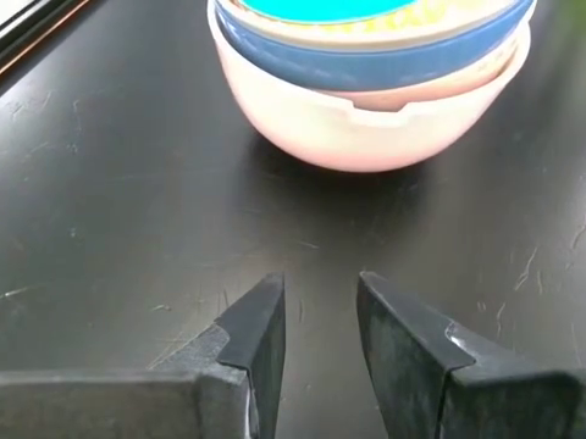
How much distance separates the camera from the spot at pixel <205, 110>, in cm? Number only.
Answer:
31.9
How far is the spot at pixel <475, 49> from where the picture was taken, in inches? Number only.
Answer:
6.8
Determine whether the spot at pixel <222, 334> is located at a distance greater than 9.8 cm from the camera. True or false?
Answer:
False
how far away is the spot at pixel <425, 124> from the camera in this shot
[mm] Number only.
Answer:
189
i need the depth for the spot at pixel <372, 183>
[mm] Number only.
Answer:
285
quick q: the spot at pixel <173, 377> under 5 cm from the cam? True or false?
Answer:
True
